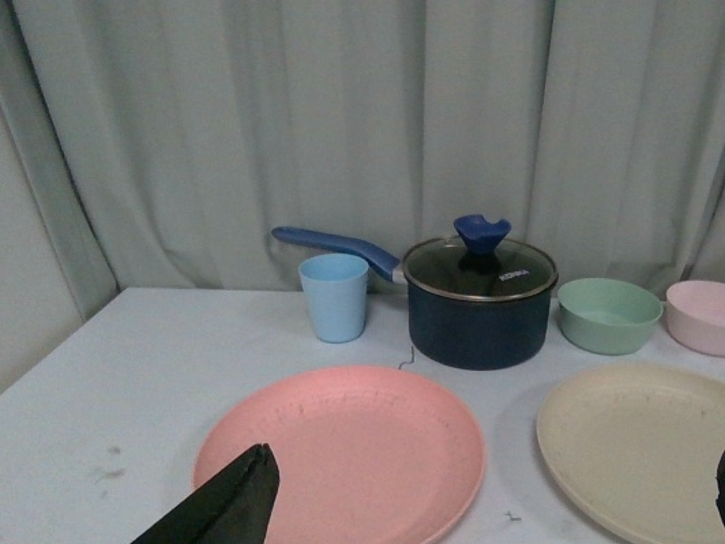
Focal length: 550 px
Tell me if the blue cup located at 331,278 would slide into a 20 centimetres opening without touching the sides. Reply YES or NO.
YES
